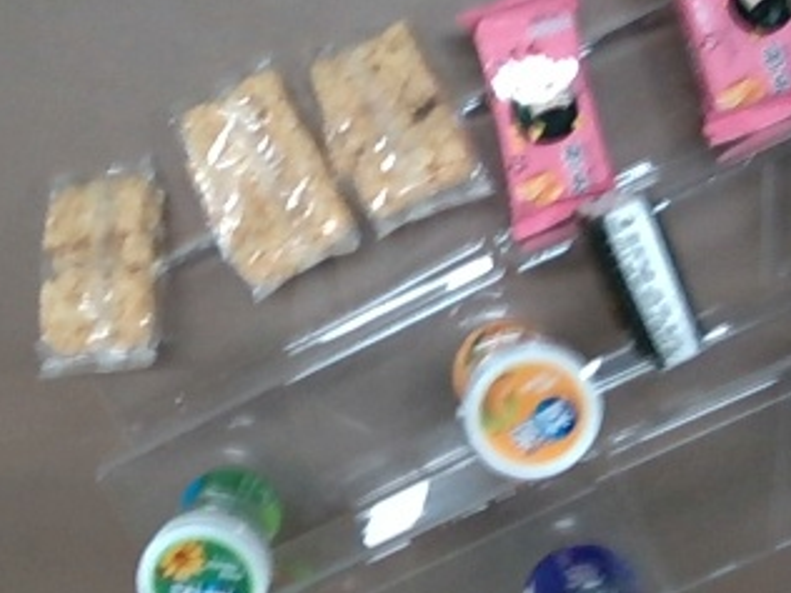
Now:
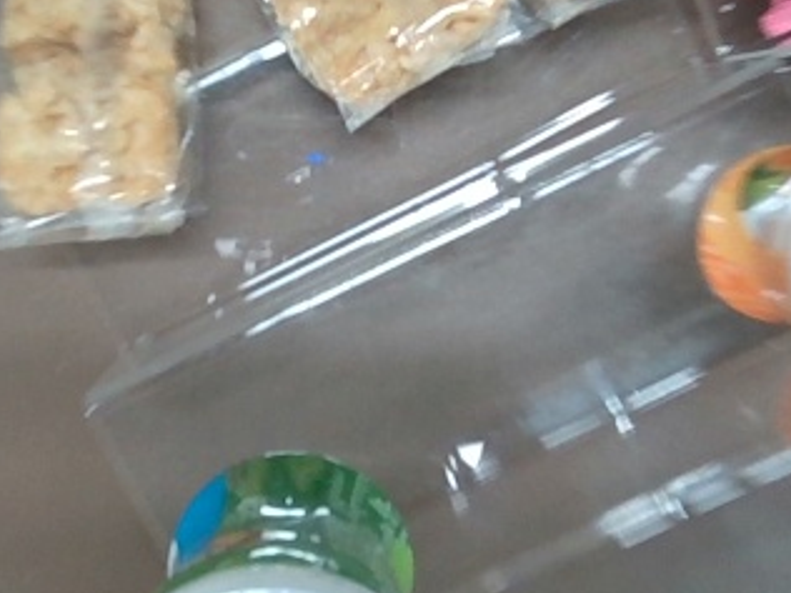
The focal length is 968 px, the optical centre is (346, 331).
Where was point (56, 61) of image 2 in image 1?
[78, 257]
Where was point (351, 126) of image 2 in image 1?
[256, 299]
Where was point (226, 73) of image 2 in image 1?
[186, 251]
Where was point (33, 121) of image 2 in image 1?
[64, 298]
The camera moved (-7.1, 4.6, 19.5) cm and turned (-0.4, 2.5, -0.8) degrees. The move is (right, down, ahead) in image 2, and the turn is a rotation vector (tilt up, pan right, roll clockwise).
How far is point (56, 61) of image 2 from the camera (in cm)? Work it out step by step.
In image 1: (78, 257)
Lens distortion: small
Corrected for the turn = (78, 257) rotated by (0.4, -2.5, 0.8) degrees = (33, 245)
Parallax in y = 245 − 61 = 184 px
Pixels from centre = 245 − 331 = -86 px
Depth = (focal length × move down − pixels from centre × move ahead) ÷ parallax = (968 × 4.6 − (-86) × 19.5) ÷ 184 = (4452.8 − (-1677)) ÷ 184 = 6129.8 ÷ 184 = 33.3 cm
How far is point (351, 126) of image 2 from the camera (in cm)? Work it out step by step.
In image 1: (256, 299)
Lens distortion: small
Corrected for the turn = (256, 299) rotated by (0.4, -2.5, 0.8) degrees = (214, 290)
Parallax in y = 290 − 126 = 164 px
Pixels from centre = 290 − 331 = -41 px
Depth = (focal length × move down − pixels from centre × move ahead) ÷ parallax = (968 × 4.6 − (-41) × 19.5) ÷ 164 = (4452.8 − (-799.5)) ÷ 164 = 5252.3 ÷ 164 = 32.0 cm
